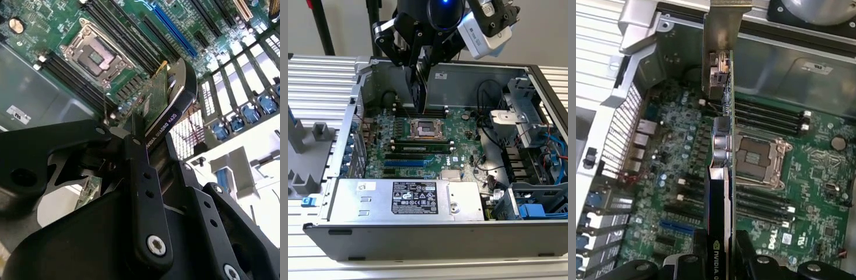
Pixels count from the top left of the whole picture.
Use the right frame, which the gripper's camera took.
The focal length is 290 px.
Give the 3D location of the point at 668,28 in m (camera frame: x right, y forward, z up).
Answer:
(-0.047, 0.288, 0.110)

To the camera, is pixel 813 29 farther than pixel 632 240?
Yes

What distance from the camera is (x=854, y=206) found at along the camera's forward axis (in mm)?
403

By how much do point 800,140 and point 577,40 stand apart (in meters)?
0.386

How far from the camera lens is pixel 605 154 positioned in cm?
27.2

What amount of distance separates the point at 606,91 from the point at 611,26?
114mm

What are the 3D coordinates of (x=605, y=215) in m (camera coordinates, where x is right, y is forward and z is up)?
(-0.112, 0.285, -0.076)

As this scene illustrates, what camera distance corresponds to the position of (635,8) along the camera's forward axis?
288 millimetres

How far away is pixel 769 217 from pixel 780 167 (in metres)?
0.069

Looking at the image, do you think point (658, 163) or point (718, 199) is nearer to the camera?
point (718, 199)

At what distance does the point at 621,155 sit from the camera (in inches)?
13.89

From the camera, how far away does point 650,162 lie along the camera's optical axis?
39.4 cm

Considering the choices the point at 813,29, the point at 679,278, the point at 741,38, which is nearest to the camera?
the point at 679,278

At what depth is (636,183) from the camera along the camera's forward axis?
38.9cm

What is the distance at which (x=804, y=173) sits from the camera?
0.406 m

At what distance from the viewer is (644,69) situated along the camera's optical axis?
31.3 centimetres

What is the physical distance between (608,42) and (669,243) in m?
0.330
